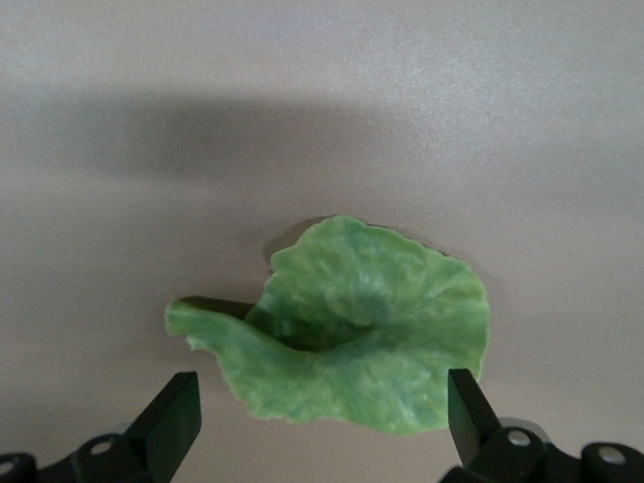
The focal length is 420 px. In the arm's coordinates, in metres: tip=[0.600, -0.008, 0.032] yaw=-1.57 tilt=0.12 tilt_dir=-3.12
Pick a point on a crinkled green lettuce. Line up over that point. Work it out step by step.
Crinkled green lettuce: pixel (358, 327)
Going straight down, the gripper lands at: (328, 335)
Offset right in the picture ≈ 0.014 m
Offset up in the picture ≈ 0.004 m
Picture right, in the arm's axes = (cos(yaw), sin(yaw)) = (cos(-1.57), sin(-1.57)) = (0.001, -1.000)
Picture up, in the arm's axes = (-sin(yaw), cos(yaw)) = (1.000, 0.001)
Move = offset right × picture right + offset up × picture up = 0.014 × (0.001, -1.000) + 0.004 × (1.000, 0.001) = (0.004, -0.014) m
Target = tip + move = (0.600, -0.008) + (0.004, -0.014) = (0.604, -0.022) m
Distance to move = √(0.004² + (-0.014)²) = 0.015 m
Lined up to begin with (within 0.02 m)? 0.015 < 0.02, so yes
